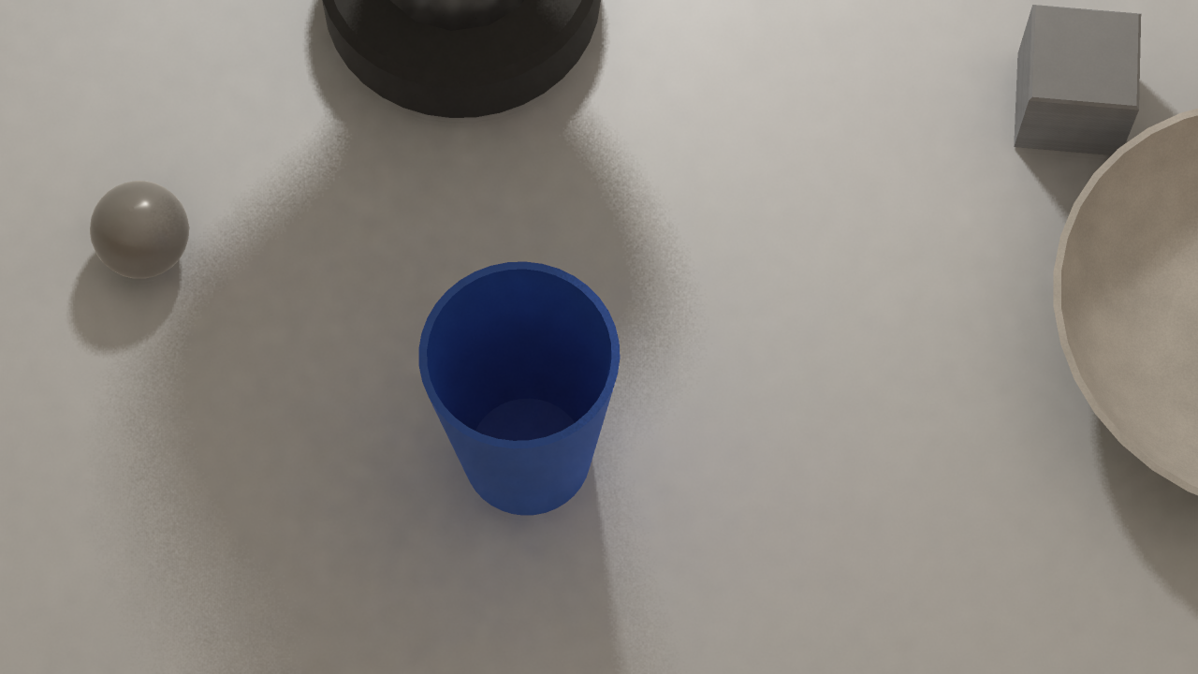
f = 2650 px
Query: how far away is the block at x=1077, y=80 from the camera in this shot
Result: Approximately 42.3 in.
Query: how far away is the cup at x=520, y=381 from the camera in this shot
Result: Approximately 41.4 in.
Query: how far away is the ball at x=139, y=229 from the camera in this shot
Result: Approximately 41.6 in.
